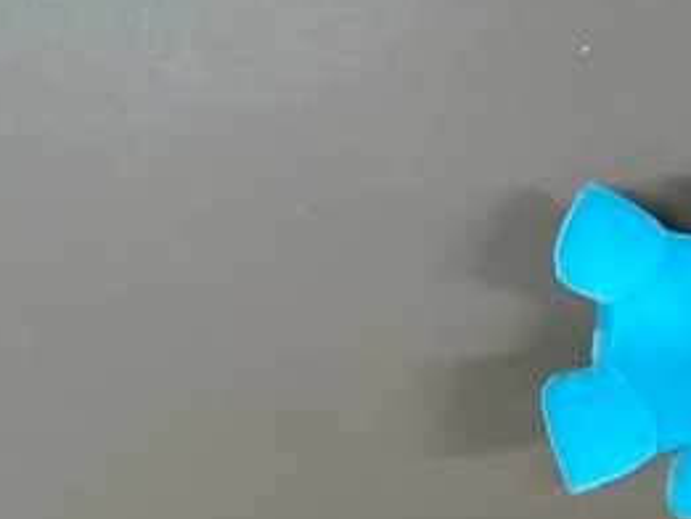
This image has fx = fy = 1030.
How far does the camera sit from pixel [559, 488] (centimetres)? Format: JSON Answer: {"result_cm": 58.2}
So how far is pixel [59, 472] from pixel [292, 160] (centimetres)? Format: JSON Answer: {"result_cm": 22.2}
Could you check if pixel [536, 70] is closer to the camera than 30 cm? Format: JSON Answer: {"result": false}
